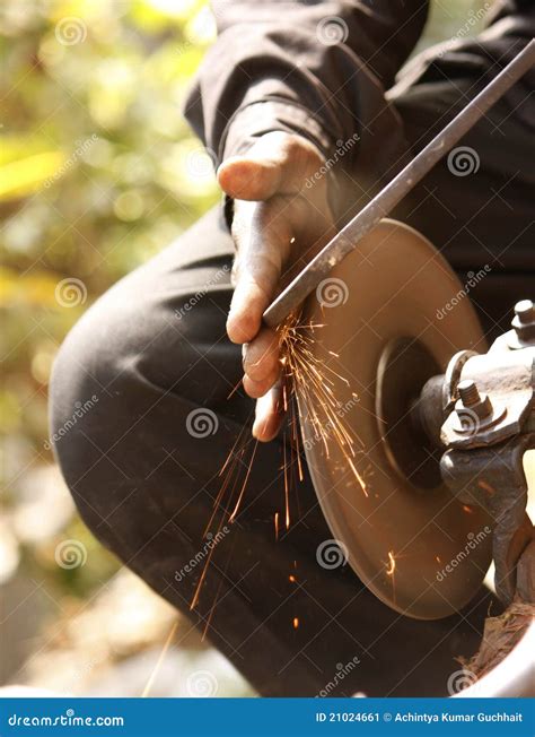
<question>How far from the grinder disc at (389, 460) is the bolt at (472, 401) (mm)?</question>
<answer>104 mm</answer>
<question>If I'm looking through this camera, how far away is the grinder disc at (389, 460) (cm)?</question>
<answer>97.9 cm</answer>
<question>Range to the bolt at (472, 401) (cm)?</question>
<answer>88.8 cm</answer>
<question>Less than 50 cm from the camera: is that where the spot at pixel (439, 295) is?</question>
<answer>No</answer>
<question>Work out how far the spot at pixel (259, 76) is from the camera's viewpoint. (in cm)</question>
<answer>106.9 cm</answer>
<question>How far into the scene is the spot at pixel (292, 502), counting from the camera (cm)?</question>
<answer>110.0 cm</answer>
